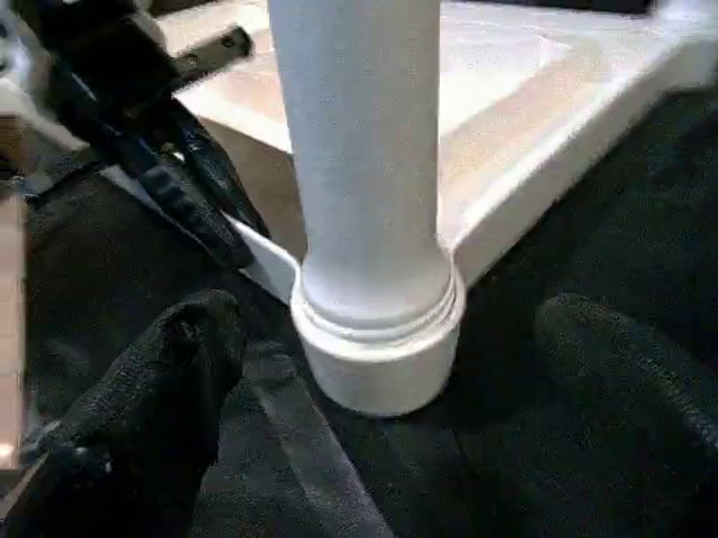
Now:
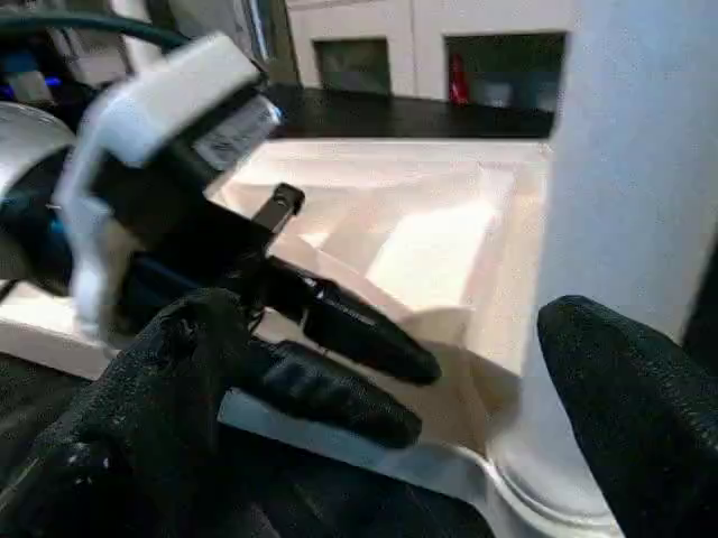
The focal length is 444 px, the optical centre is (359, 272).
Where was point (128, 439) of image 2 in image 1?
on the gripper
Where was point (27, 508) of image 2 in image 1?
on the gripper
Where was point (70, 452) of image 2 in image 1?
on the gripper
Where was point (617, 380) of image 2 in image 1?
on the gripper
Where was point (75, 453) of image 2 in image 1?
on the gripper
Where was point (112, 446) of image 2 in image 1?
on the gripper
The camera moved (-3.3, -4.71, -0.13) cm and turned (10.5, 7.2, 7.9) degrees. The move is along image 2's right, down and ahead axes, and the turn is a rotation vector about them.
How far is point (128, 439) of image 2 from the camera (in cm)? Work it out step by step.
Same point in image 1: it moves with the camera, so can't triangulate
Depth by eye ~ 5.5 cm
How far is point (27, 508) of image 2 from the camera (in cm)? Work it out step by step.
Same point in image 1: it moves with the camera, so can't triangulate
Depth by eye ~ 4.7 cm
